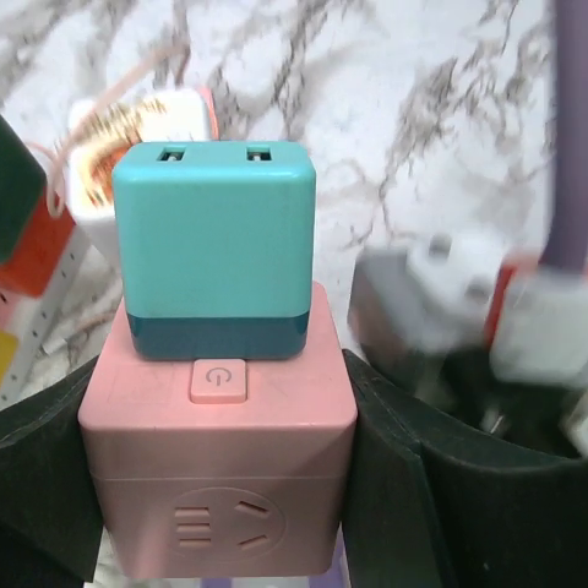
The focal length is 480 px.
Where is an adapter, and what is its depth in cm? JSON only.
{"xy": [214, 214], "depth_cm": 9.2}
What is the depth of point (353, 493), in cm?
11.1
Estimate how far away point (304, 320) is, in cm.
10.6
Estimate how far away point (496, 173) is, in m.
0.343
